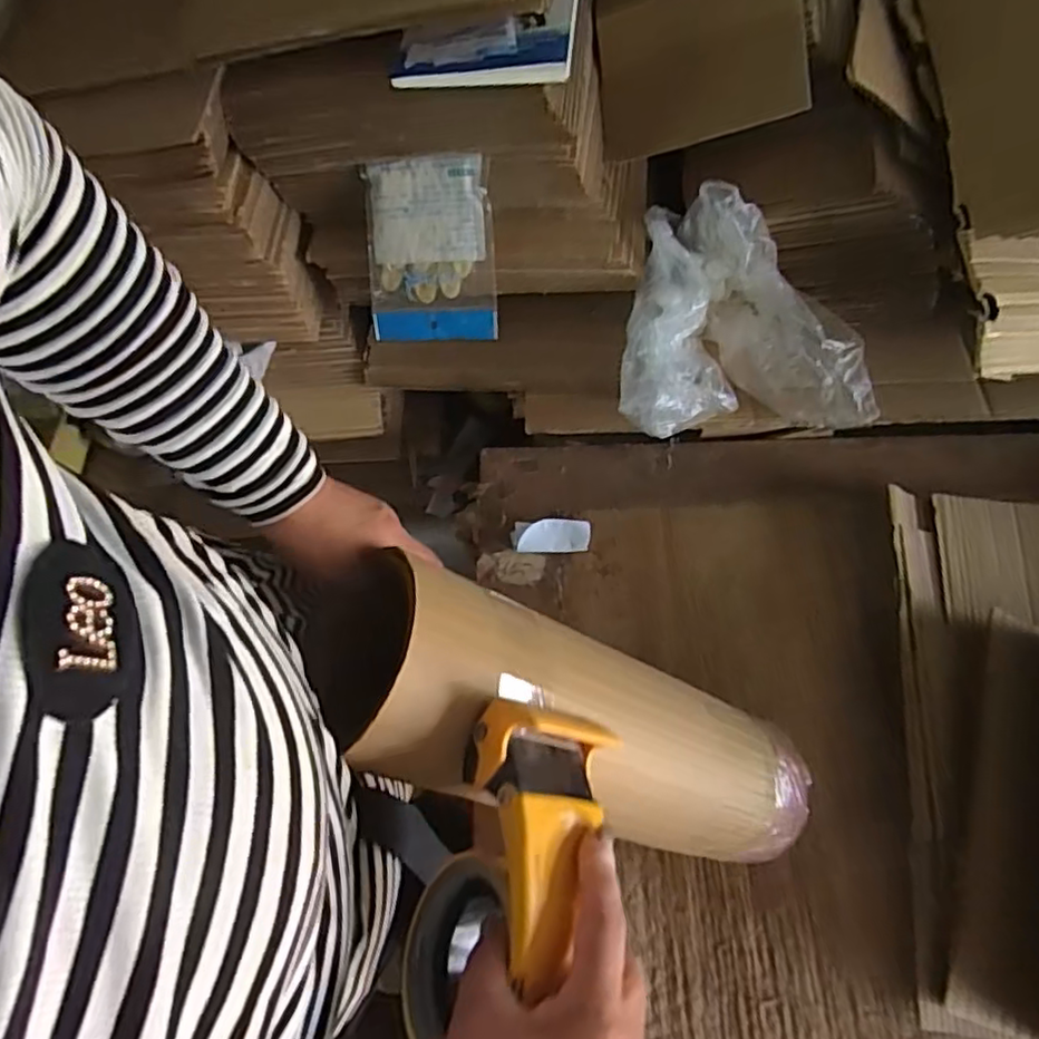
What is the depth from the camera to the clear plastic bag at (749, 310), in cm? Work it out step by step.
Opposite edges: (618, 406), (878, 406)
Actual size parallel to the image plane ≈ 26.5 cm
Size in pixels = 878 - 618 = 260 px
Focal length ≈ 720 px
Depth = focal length · actual size / size in pixels = 720 · 26.5 / 260 = 73.4 cm
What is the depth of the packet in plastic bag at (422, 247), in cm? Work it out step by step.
Opposite edges: (431, 154), (431, 341)
Actual size parallel to the image plane ≈ 19.9 cm
Size in pixels = 341 - 154 = 187 px
Depth = focal length · actual size / size in pixels = 720 · 19.9 / 187 = 76.6 cm
